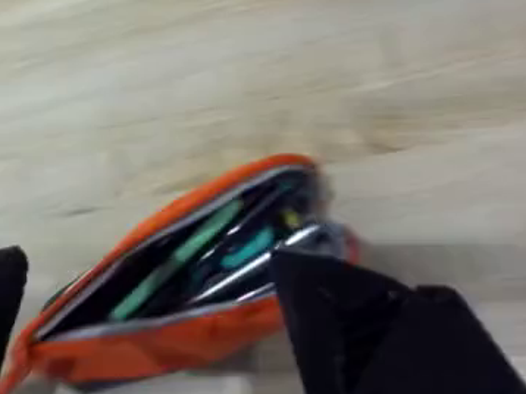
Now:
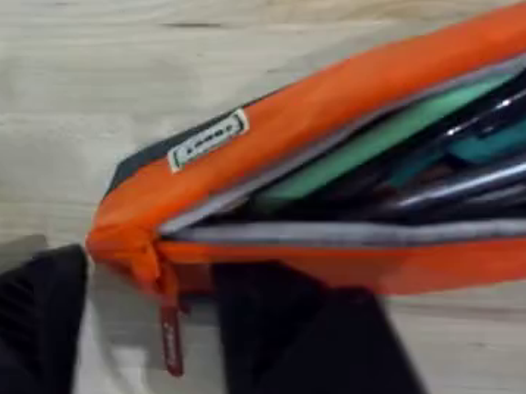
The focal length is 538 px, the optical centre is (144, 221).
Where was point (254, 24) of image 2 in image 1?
[115, 204]
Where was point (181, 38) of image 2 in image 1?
[74, 220]
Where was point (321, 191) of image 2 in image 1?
[149, 301]
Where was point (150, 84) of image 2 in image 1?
[59, 251]
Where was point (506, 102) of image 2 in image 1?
[234, 231]
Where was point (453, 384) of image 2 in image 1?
out of view
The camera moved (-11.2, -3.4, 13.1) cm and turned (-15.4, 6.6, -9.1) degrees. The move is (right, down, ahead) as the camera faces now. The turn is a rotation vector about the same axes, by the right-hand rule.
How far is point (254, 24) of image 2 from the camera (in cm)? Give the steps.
In image 1: (115, 204)
Lens distortion: small
Corrected for the turn = (115, 204) rotated by (15.4, -6.6, 9.1) degrees = (64, 44)
Disparity in x = 64 - 254 = -190 px
Pixels from centre = 64 - 144 = -80 px
Depth = (focal length * move right - pixels from centre * move ahead) / disparity = (538 * (-11.2) - (-80) * 13.1) / (-190) = (-6025.6 - (-1048)) / (-190) = -4977.6 / (-190) = 26.2 cm
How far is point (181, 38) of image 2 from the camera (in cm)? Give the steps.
In image 1: (74, 220)
Lens distortion: small
Corrected for the turn = (74, 220) rotated by (15.4, -6.6, 9.1) degrees = (18, 53)
Disparity in x = 18 - 181 = -163 px
Pixels from centre = 18 - 144 = -126 px
Depth = (focal length * move right - pixels from centre * move ahead) / disparity = (538 * (-11.2) - (-126) * 13.1) / (-163) = (-6025.6 - (-1650.6)) / (-163) = -4375 / (-163) = 26.8 cm
